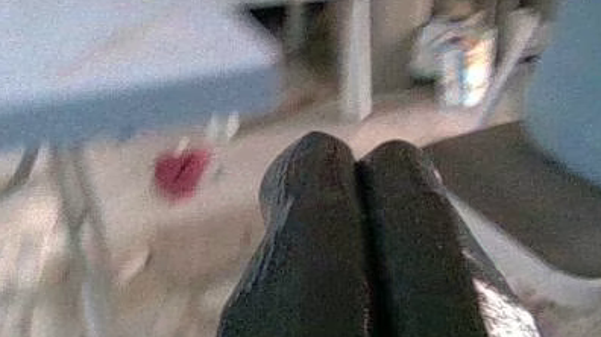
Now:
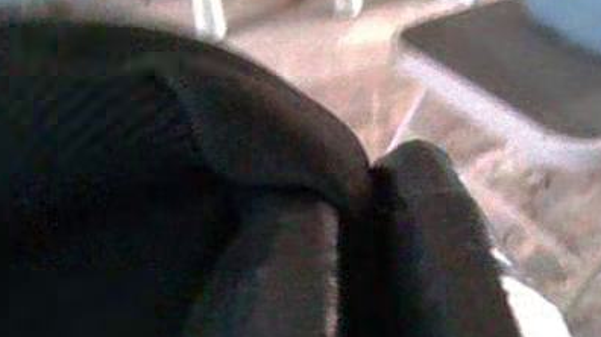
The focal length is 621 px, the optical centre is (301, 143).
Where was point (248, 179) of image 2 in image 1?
moved
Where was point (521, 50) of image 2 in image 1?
[525, 180]
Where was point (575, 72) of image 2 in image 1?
[579, 205]
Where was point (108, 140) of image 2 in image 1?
moved
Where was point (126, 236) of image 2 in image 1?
out of view
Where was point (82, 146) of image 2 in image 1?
moved
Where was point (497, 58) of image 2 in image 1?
[502, 187]
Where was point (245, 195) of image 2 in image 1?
moved
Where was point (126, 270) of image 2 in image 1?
out of view
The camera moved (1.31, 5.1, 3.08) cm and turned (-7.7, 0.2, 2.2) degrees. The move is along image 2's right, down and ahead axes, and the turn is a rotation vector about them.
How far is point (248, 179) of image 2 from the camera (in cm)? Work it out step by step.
Same point in image 1: it moved, so can't triangulate
Depth ~ 7.6 cm
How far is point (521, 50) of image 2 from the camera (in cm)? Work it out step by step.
Same point in image 1: (525, 180)
Lens distortion: small
Without the rotation = (525, 180) rotated by (7.7, -0.2, -2.2) degrees = (523, 88)
Parallax in y = 88 - 50 = 38 px
Pixels from centre = 88 - 143 = -55 px
Depth = (focal length * move down - pixels from centre * move ahead) / parallax = (621 * 5.1 - (-55) * 3.08) / 38 = (3167.1 - (-169.4)) / 38 = 3336.5 / 38 = 87.8 cm
